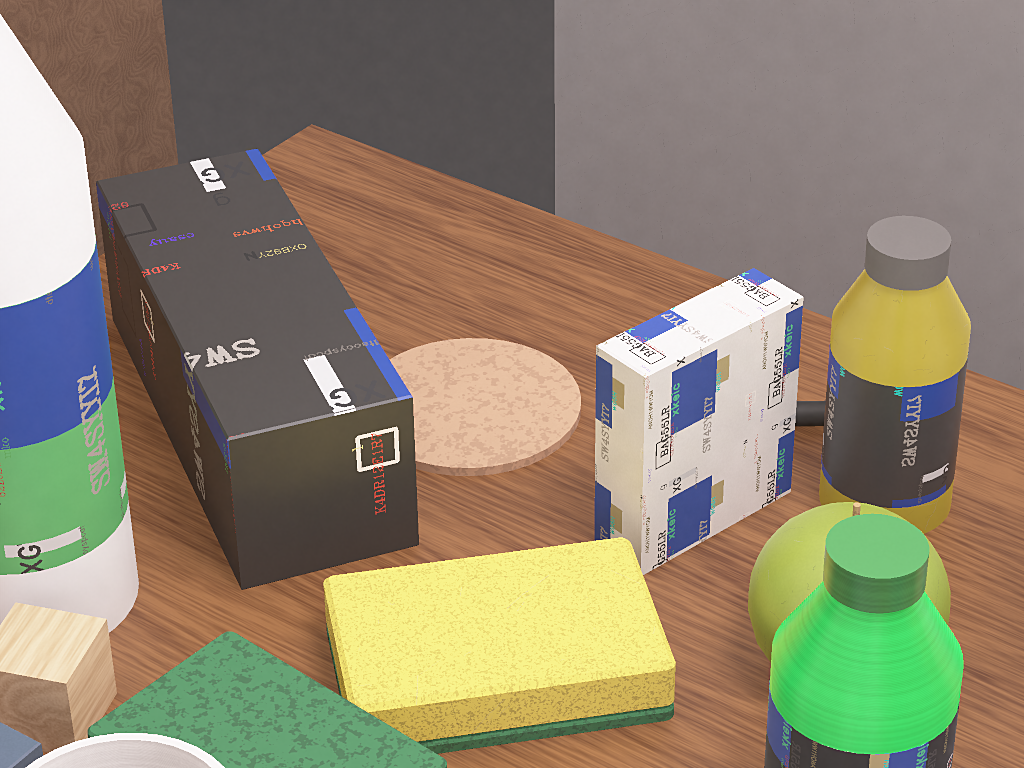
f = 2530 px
Query: Looking at this photo, what's the depth of the coaster at (x=486, y=405)?
Result: 1.022m
Query: dist the sponge at (x=503, y=645) to the block at (x=54, y=674)?
Result: 0.152m
Query: Does the block at (x=54, y=674) lie beyond 0.3m of the camera?
Result: yes
Query: how far the box at (x=259, y=368) from the coaster at (x=486, y=405)
Result: 0.125m
Query: Distance of the sponge at (x=503, y=645) from camera < 2m?
Result: yes
Query: If I drew a straight line from the spot at (x=861, y=378) to the spot at (x=942, y=494), how long would it be?
Result: 0.066m
Query: Find the depth of the spot at (x=861, y=378).
Result: 0.919m
Query: Does the box at (x=259, y=368) appear closer to the camera than the spot at (x=1, y=74) in this picture?
Result: no
